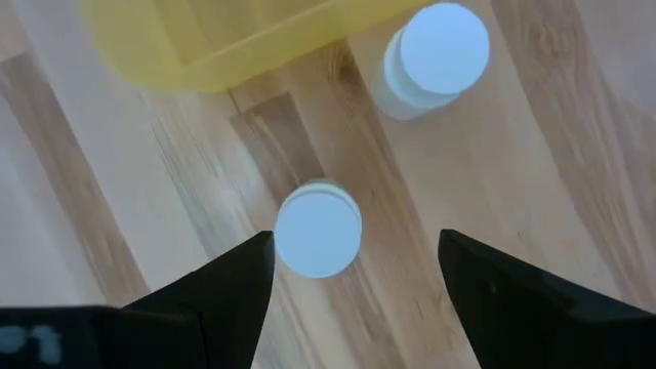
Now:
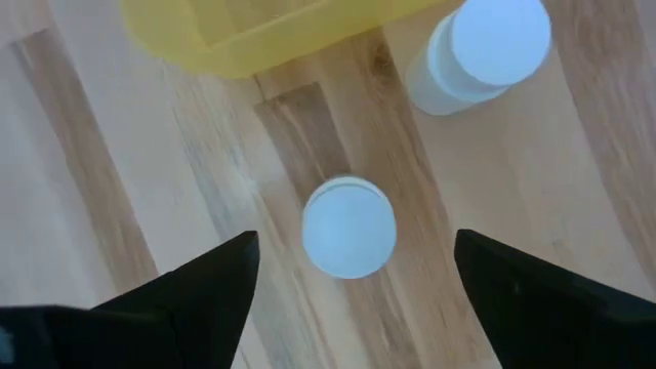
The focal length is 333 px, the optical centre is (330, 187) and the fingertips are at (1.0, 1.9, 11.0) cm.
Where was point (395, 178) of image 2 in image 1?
[366, 180]
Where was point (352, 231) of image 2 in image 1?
[320, 233]
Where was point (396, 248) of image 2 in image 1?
[363, 246]
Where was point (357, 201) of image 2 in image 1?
[323, 205]
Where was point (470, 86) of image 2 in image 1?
[424, 95]
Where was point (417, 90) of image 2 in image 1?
[380, 98]
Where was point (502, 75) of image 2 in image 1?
[449, 84]
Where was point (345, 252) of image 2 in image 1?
[315, 254]
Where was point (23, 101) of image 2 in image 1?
[2, 123]
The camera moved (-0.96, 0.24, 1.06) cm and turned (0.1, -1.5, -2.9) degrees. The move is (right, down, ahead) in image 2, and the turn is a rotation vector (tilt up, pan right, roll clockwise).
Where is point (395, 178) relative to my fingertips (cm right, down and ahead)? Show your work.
Same point in image 1: (366, 180)
Lens distortion: small
With the camera's turn undone = (366, 180) rotated by (-0.1, 1.5, 2.9) degrees = (375, 183)
Disparity in x = 375 - 395 = -20 px
Pixels from centre = 375 - 330 = 45 px
Depth = (focal length * move right - pixels from centre * move ahead) / disparity = (333 * (-0.96) - 45 * 1.06) / (-20) = (-319.68 - 47.7) / (-20) = -367.38 / (-20) = 18.4 cm
Right of the camera = (x - centre x) * depth / focal length = (395 - 330) * 18.4 / 333 = 3.6 cm
Down from the camera = (y - centre y) * depth / focal length = (178 - 187) * 18.4 / 333 = -0.5 cm
Offset = (right, down, depth) - fingertips = (3.6, -0.5, 18.4) - (1.0, 1.9, 11.0) = (2.6, -2.4, 7.4) cm
Between the fingers? no
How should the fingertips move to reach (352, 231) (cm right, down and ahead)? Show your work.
Same point in image 1: (320, 233)
Lens distortion: small
With the camera's turn undone = (320, 233) rotated by (-0.1, 1.5, 2.9) degrees = (326, 233)
Disparity in x = 326 - 352 = -26 px
Pixels from centre = 326 - 330 = -4 px
Depth = (focal length * move right - pixels from centre * move ahead) / disparity = (333 * (-0.96) - (-4) * 1.06) / (-26) = (-319.68 - (-4.24)) / (-26) = -315.44 / (-26) = 12.1 cm
Right of the camera = (x - centre x) * depth / focal length = (352 - 330) * 12.1 / 333 = 0.8 cm
Down from the camera = (y - centre y) * depth / focal length = (231 - 187) * 12.1 / 333 = 1.6 cm
Offset = (right, down, depth) - fingertips = (0.8, 1.6, 12.1) - (1.0, 1.9, 11.0) = (-0.2, -0.3, 1.1) cm
Between the fingers? maybe
